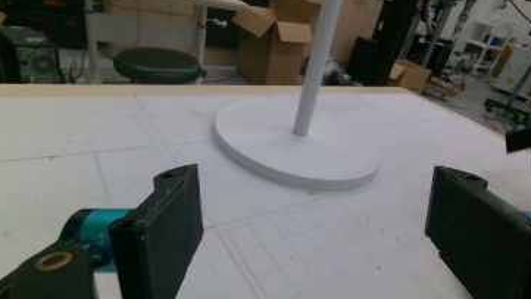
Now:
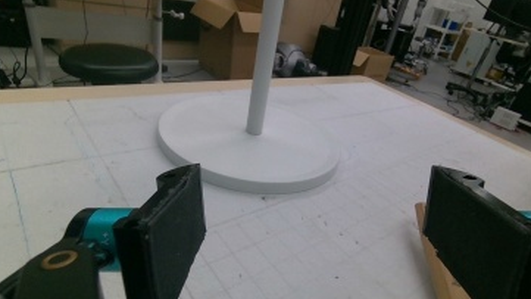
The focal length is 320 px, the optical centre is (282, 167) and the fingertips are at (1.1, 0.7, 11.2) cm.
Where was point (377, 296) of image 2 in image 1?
[417, 288]
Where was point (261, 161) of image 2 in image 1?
[308, 159]
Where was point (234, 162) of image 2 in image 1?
[284, 159]
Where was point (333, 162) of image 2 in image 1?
[374, 166]
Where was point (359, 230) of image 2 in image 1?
[399, 229]
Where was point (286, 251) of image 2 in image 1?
[331, 240]
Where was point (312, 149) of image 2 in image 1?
[354, 152]
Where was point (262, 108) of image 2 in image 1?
[310, 111]
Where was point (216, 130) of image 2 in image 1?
[266, 129]
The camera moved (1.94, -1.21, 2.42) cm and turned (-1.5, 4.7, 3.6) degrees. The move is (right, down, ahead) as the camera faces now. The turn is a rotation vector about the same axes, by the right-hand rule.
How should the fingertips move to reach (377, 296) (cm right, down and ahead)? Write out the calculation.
Same point in image 1: (417, 288)
Lens distortion: small
Without the rotation = (417, 288) rotated by (1.5, -4.7, -3.6) degrees = (393, 267)
Disparity in y = 267 - 296 = -29 px
Pixels from centre = 267 - 167 = 100 px
Depth = (focal length * move down - pixels from centre * move ahead) / disparity = (320 * (-1.21) - 100 * 2.42) / (-29) = (-387.2 - 242) / (-29) = -629.2 / (-29) = 21.7 cm
Right of the camera = (x - centre x) * depth / focal length = (377 - 282) * 21.7 / 320 = 6.4 cm
Down from the camera = (y - centre y) * depth / focal length = (296 - 167) * 21.7 / 320 = 8.7 cm
From the fingertips = (right, down, depth) - fingertips = (6.4, 8.7, 21.7) - (1.1, 0.7, 11.2) = (5.3, 8.0, 10.5) cm
Between the fingers? no
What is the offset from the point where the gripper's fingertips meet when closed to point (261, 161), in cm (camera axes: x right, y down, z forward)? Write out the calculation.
Same point in image 1: (308, 159)
Lens distortion: small
Without the rotation = (308, 159) rotated by (1.5, -4.7, -3.6) degrees = (281, 150)
Disparity in x = 281 - 261 = 20 px
Pixels from centre = 281 - 282 = -1 px
Depth = (focal length * move right - pixels from centre * move ahead) / disparity = (320 * 1.94 - (-1) * 2.42) / 20 = (620.8 - (-2.42)) / 20 = 623.22 / 20 = 31.2 cm
Right of the camera = (x - centre x) * depth / focal length = (261 - 282) * 31.2 / 320 = -2.0 cm
Down from the camera = (y - centre y) * depth / focal length = (161 - 167) * 31.2 / 320 = -0.6 cm
From the fingertips = (right, down, depth) - fingertips = (-2.0, -0.6, 31.2) - (1.1, 0.7, 11.2) = (-3.1, -1.3, 20.0) cm
Between the fingers? no
